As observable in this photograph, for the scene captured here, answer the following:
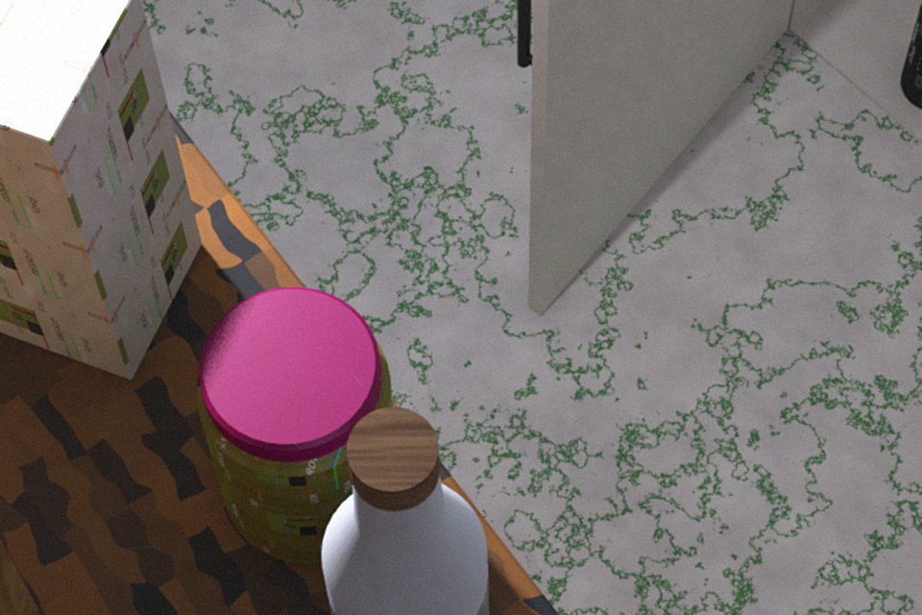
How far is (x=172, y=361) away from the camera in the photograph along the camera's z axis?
101.4 cm

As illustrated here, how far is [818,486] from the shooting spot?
2.003 metres

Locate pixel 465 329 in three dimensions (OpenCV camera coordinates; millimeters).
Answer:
(4, 20, 2082)

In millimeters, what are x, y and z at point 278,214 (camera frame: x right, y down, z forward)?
(-172, -87, 2141)

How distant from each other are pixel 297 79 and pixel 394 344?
305mm

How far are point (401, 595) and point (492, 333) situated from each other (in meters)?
1.287

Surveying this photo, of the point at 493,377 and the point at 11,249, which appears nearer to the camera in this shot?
the point at 11,249

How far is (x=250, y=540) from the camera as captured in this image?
964mm

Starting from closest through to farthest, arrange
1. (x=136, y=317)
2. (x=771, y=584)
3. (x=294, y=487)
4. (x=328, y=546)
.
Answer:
(x=328, y=546) → (x=294, y=487) → (x=136, y=317) → (x=771, y=584)

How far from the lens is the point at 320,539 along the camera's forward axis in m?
0.940

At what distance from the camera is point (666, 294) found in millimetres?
2094

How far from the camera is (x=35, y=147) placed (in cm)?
84.0

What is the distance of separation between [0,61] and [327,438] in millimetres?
187

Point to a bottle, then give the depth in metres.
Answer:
(402, 528), 0.762 metres

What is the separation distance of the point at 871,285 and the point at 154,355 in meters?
1.196

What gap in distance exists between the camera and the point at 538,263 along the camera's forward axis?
2.001 metres

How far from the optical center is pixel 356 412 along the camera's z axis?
87.0 cm

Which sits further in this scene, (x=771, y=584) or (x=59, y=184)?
(x=771, y=584)
